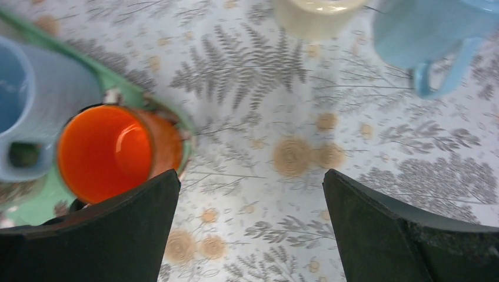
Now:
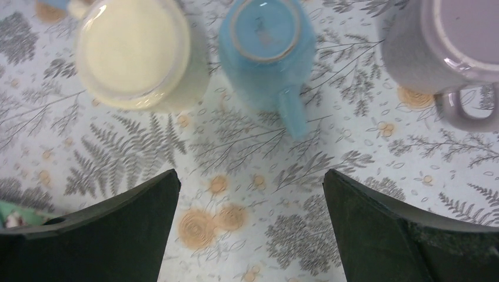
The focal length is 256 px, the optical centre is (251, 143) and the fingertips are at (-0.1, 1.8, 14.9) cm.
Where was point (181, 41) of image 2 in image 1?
out of view
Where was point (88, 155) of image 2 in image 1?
[205, 55]
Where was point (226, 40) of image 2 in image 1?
out of view
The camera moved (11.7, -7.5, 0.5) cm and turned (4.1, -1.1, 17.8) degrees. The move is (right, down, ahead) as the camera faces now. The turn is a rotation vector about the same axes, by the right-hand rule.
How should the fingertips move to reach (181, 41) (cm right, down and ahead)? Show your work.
Same point in image 1: out of view, so can't triangulate
Estimated depth ≈ 20.0 cm
Right of the camera ≈ -5.6 cm
Down from the camera ≈ -8.1 cm
Offset = (right, down, depth) - fingertips = (-5.6, -8.1, 20.0) - (-0.1, 1.8, 14.9) = (-5.5, -9.9, 5.1) cm
Would the fingertips close on that exact spot? no
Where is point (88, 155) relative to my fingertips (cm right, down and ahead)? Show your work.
Same point in image 1: (205, 55)
Lens distortion: small
With the camera's turn undone = (205, 55) rotated by (-4.1, 1.1, -17.8) degrees = (190, 92)
Shift in x = 190 - 88 = 102 px
Pixels from centre = 190 - 251 = -61 px
Depth = (focal length · move right - pixels from centre · move ahead) / shift = (256 · 11.7 - (-61) · 0.5) / 102 = (2995.2 - (-30.5)) / 102 = 3025.7 / 102 = 29.7 cm
Right of the camera ≈ -19.2 cm
Down from the camera ≈ 1.4 cm
Offset = (right, down, depth) - fingertips = (-19.2, 1.4, 29.7) - (-0.1, 1.8, 14.9) = (-19.1, -0.4, 14.8) cm
Would the fingertips close on that exact spot? no
